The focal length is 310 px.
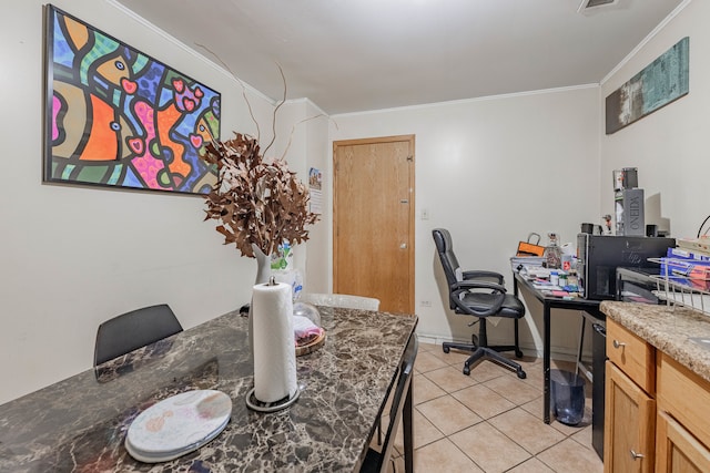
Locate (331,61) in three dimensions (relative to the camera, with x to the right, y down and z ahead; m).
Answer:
(-0.17, -1.28, 2.26)

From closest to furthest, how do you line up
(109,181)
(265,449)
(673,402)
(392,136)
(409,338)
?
(265,449) → (673,402) → (409,338) → (109,181) → (392,136)

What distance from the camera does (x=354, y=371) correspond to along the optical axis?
37.3 inches

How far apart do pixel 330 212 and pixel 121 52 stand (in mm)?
2144

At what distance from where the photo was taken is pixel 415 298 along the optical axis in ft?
10.4

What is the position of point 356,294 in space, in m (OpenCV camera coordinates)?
(0.02, 0.63, 3.38)

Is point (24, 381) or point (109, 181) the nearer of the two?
point (24, 381)

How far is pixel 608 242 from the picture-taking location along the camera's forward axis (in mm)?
1645

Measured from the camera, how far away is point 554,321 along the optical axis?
273 cm

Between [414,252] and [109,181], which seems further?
[414,252]

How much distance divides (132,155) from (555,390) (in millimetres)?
2843

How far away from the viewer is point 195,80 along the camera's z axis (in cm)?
212

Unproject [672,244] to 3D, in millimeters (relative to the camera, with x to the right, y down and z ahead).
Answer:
(1542, 38, 1500)

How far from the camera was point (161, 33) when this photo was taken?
6.19 feet

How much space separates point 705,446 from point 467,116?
2.76 m

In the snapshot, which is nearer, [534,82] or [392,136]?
[534,82]

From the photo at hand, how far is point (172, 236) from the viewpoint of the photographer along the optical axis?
1971 mm

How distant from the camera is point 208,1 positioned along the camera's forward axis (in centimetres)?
163

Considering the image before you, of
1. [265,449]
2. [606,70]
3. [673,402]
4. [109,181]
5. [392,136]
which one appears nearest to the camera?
[265,449]

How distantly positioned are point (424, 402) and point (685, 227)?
1807 mm

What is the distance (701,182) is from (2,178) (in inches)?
126

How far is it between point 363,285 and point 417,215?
946mm

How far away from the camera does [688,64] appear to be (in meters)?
1.62
